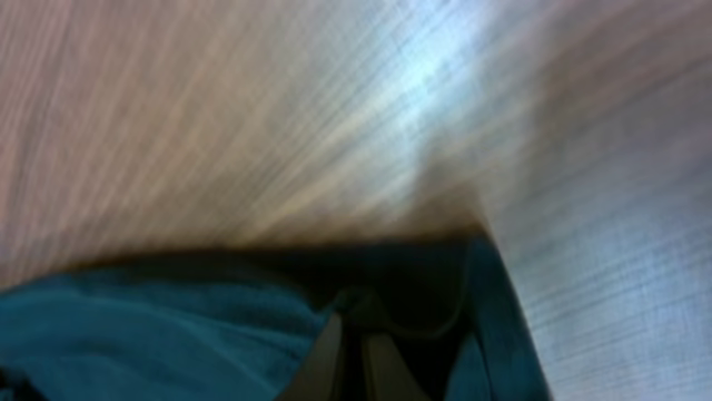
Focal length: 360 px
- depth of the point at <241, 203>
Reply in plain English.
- The camera is 15.9 cm from the point at <241, 203>.
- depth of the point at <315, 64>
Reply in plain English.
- The camera is 12.6 cm from the point at <315, 64>.
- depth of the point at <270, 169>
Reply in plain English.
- The camera is 14.8 cm from the point at <270, 169>.
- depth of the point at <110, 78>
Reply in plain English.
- The camera is 16.2 cm from the point at <110, 78>.
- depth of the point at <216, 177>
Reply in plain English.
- The camera is 15.9 cm from the point at <216, 177>.
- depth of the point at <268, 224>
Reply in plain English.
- The camera is 15.8 cm from the point at <268, 224>.
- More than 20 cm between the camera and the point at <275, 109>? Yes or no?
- No
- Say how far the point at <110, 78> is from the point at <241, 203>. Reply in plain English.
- Around 8.3 cm, point to point.
